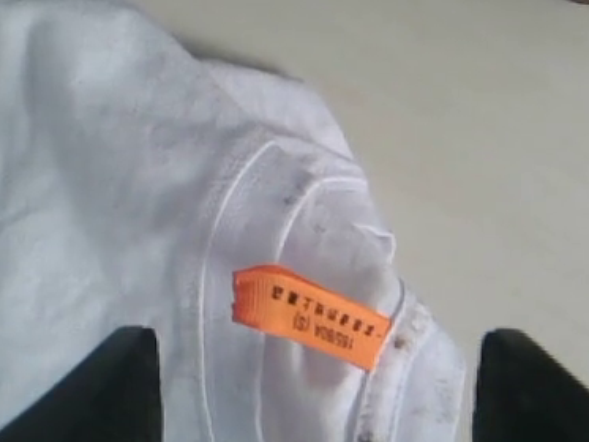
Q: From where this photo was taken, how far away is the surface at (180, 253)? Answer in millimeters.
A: 245
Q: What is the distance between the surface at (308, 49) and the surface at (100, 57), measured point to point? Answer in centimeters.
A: 6.6
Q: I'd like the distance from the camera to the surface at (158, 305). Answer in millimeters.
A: 245
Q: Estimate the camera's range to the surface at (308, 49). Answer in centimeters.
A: 24.6
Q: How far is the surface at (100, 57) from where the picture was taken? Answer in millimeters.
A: 245
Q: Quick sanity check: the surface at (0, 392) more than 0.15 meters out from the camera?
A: Yep.
